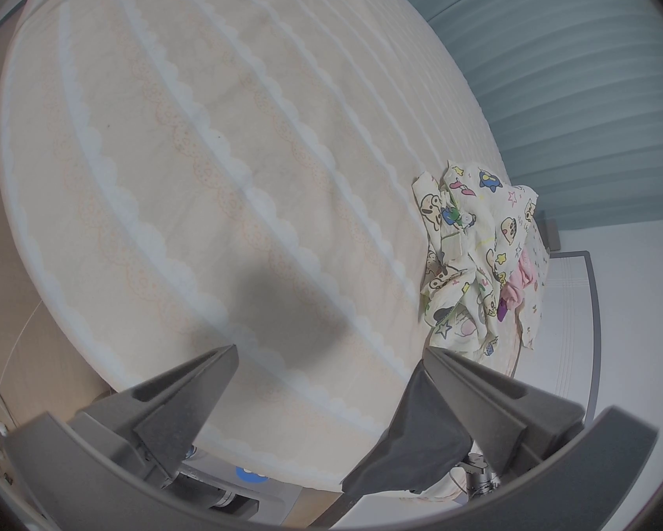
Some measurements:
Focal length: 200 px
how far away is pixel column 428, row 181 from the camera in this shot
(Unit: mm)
239 millimeters
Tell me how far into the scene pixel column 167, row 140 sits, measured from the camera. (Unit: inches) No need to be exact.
4 inches
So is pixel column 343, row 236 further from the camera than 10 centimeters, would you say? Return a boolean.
true
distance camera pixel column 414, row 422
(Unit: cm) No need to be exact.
21 centimeters
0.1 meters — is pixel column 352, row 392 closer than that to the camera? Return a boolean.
false
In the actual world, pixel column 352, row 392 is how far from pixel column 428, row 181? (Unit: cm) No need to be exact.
26 centimeters
